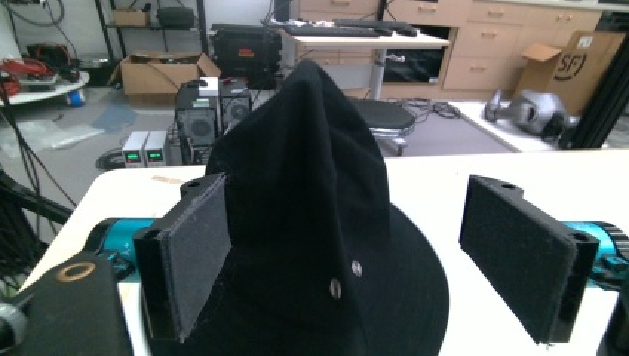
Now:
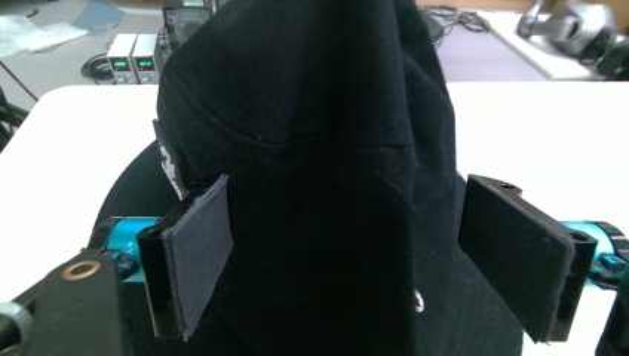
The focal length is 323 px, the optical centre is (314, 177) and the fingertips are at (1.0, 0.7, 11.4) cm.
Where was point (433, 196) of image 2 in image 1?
[371, 215]
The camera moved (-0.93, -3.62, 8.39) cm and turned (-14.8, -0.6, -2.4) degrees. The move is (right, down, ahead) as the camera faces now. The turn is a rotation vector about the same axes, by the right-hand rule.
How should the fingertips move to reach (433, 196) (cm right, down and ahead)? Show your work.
Same point in image 1: (371, 215)
Lens distortion: small
With the camera's turn undone = (371, 215) rotated by (14.8, 0.6, 2.4) degrees = (375, 134)
Shift in y = 134 - 196 = -62 px
Pixels from centre = 134 - 177 = -43 px
Depth = (focal length * move down - pixels from centre * move ahead) / shift = (323 * (-3.62) - (-43) * 8.39) / (-62) = (-1169.26 - (-360.77)) / (-62) = -808.49 / (-62) = 13.0 cm
Right of the camera = (x - centre x) * depth / focal length = (433 - 314) * 13.0 / 323 = 4.8 cm
Down from the camera = (y - centre y) * depth / focal length = (196 - 177) * 13.0 / 323 = 0.8 cm
From the fingertips = (right, down, depth) - fingertips = (4.8, 0.8, 13.0) - (1.0, 0.7, 11.4) = (3.8, 0.1, 1.6) cm
Between the fingers? no
